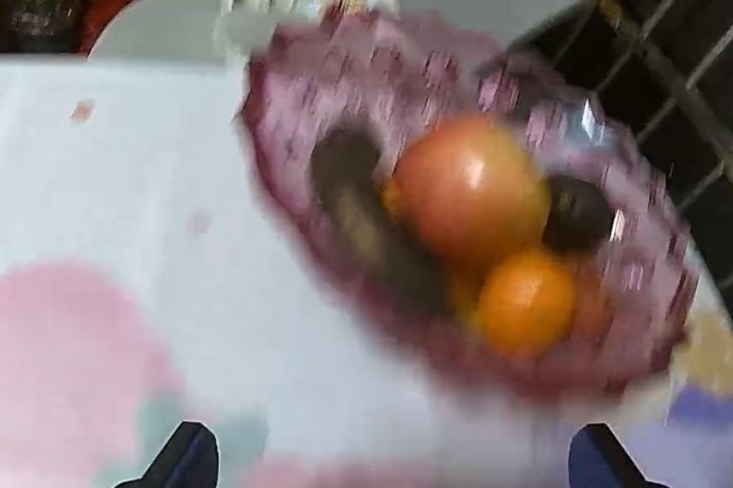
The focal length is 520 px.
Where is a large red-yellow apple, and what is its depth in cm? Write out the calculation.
Position in the image: (472, 193)
Edges: (426, 133), (515, 251)
Size in the image = sqrt((515 - 426)^2 + (251 - 133)^2) = 148 px
Actual size: about 6.2 cm
Depth = focal length * actual size / size in the image = 520 * 6.2 / 148 = 21.8 cm
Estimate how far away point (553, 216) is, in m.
0.264
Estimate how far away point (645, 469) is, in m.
0.276
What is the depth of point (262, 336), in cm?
23.5
